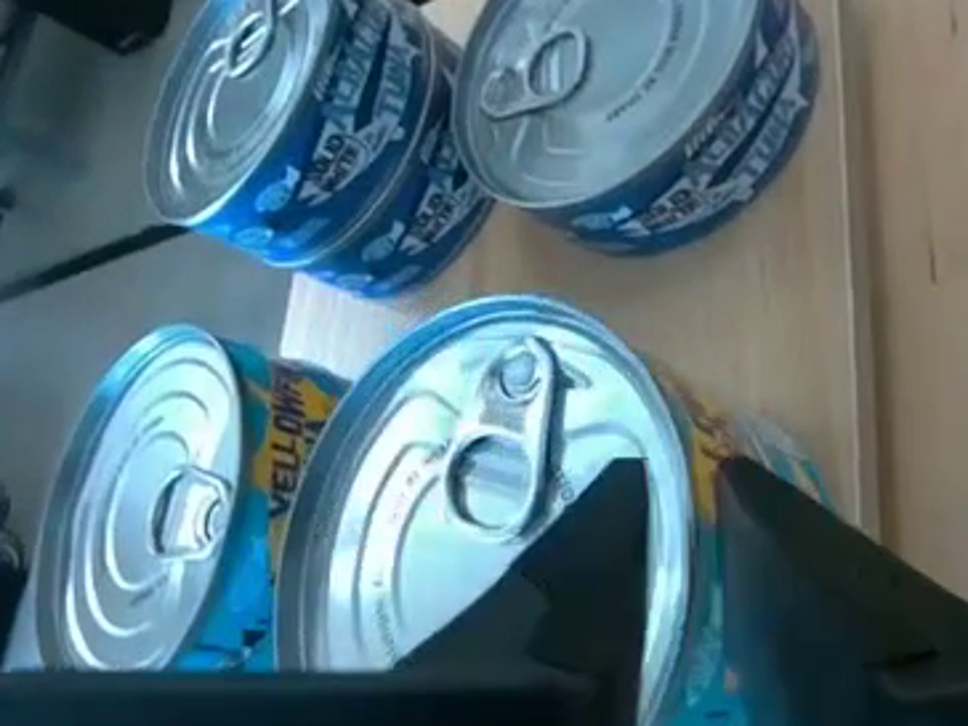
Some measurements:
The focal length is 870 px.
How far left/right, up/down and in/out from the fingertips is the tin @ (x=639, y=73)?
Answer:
Looks like 0.004 metres left, 0.048 metres up and 0.100 metres forward.
